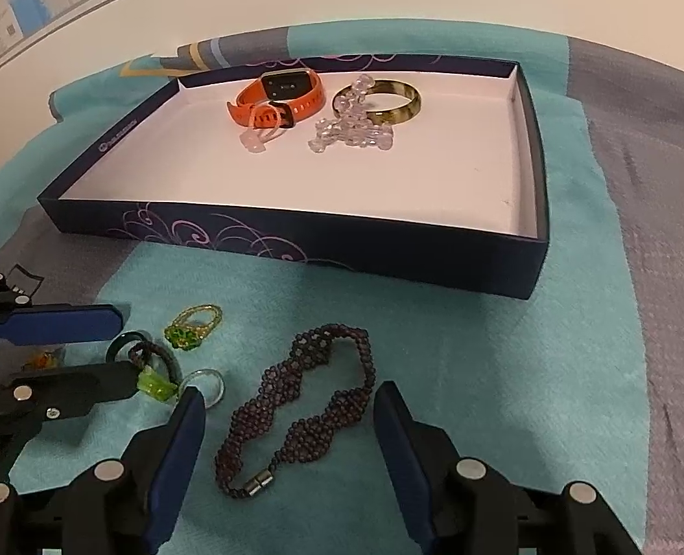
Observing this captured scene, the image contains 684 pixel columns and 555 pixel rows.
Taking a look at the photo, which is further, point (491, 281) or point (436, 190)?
point (436, 190)

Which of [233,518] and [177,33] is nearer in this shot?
[233,518]

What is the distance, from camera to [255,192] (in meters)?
0.21

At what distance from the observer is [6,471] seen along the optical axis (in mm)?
79

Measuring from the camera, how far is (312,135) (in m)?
0.25

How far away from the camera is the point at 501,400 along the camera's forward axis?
121mm

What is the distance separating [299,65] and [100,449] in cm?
29.4

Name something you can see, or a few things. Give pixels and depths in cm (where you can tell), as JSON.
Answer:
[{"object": "purple beaded bracelet", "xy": [299, 411]}, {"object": "teal cloth", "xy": [447, 329], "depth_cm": 14.2}]

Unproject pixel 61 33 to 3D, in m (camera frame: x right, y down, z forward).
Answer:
(-0.388, -0.369, 0.389)

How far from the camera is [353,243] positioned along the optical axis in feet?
0.50

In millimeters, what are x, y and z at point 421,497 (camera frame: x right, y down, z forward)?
(18, 45, 72)

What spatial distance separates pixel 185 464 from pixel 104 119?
467 mm

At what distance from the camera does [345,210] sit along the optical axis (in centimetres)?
19.4

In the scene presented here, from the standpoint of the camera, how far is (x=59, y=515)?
5.5cm

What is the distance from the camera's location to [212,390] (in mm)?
138

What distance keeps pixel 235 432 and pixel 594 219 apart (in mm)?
188

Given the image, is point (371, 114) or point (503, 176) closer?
point (503, 176)

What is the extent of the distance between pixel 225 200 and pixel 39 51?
55.7 centimetres
